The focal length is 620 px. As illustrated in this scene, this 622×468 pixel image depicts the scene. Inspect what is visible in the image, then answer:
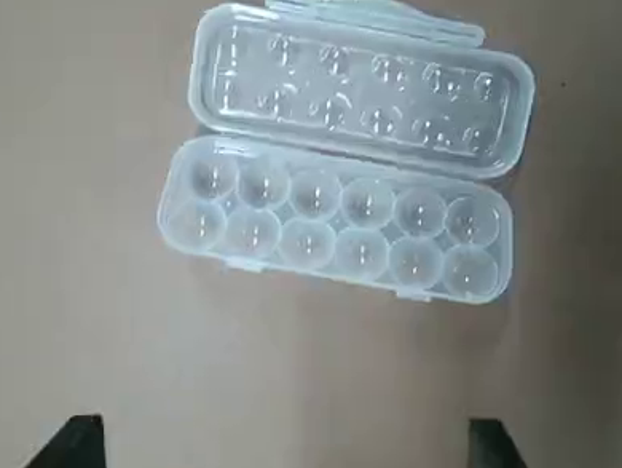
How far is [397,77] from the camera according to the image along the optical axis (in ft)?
1.835

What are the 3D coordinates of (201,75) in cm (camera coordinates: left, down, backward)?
(9.8, -14.2, -55.6)

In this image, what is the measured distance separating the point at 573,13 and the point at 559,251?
217 mm

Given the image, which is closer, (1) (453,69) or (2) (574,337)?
(1) (453,69)

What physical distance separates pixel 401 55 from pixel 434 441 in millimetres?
375

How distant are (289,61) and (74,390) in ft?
1.259

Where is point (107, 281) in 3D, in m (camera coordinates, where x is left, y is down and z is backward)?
(0.195, 0.046, -0.600)

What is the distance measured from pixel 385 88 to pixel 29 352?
429mm

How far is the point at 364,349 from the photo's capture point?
0.601 m

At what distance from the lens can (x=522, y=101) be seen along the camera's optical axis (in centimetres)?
55.3

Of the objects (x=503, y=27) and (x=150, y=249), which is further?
(x=150, y=249)

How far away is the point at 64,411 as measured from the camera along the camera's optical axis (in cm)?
62.3

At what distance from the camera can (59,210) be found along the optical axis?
58.9cm

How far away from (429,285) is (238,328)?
0.191m

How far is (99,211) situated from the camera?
58.8 centimetres

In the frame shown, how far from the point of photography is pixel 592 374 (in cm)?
59.9

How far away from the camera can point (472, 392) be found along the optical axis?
1.984 ft

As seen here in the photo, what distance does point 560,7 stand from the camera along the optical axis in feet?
1.785

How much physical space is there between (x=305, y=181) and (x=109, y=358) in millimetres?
262

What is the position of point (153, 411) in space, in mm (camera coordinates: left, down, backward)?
(156, 176, -620)
